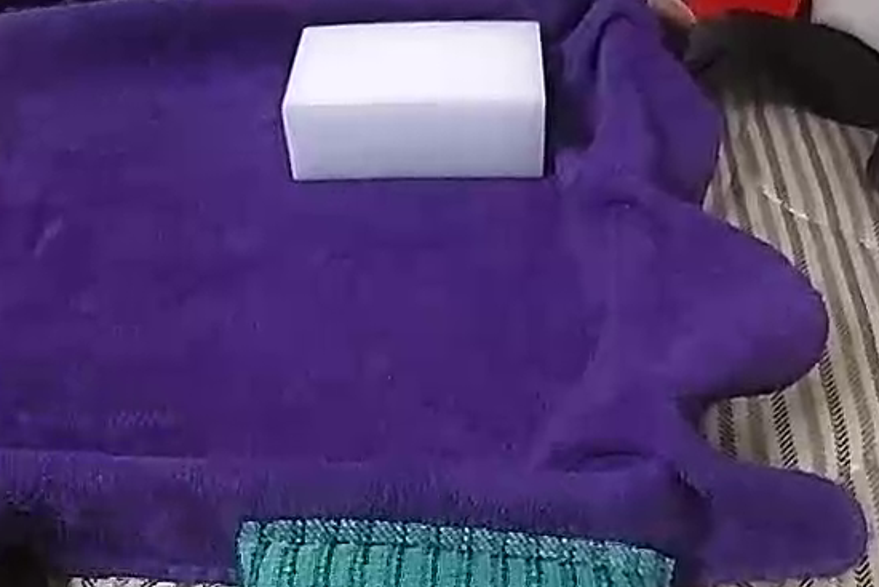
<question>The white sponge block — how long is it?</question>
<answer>7.9 cm</answer>
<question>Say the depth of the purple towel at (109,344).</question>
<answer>27.6 cm</answer>
